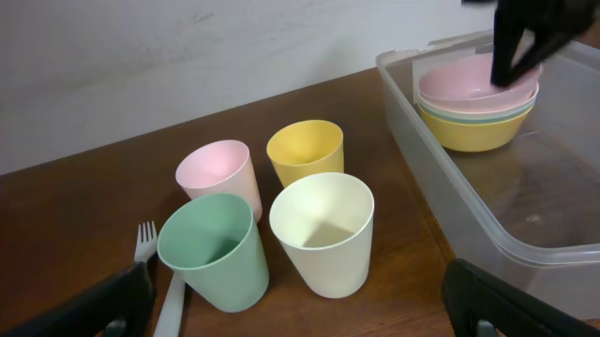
Fill the blank with right or left so the sentence is correct for the camera view: 'The gripper is not to the ___ of the green cup located at [211, 252].'
Answer in JSON.

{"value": "left"}

Trimming one side off the image so that the yellow bowl located at [461, 137] stays in, which side goes, the right or left? Answer in JSON.

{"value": "left"}

If the gripper moved sideways into the pink cup located at [216, 171], which side of the gripper, right or left, would lead into the contact, as the camera sees it? Answer in JSON.

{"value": "left"}

With x increasing to the right across the image, is the x-coordinate of the green cup located at [211, 252] less than that of the yellow cup located at [305, 148]? Answer in JSON.

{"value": "yes"}

If objects in the photo were listed from top to bottom, which of the pink cup located at [216, 171] or the green cup located at [211, 252] would come earlier? Answer in JSON.

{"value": "the pink cup"}

When laying out callouts, which side of the pink cup located at [216, 171], right or left, is nearer the gripper? Answer in JSON.

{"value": "right"}

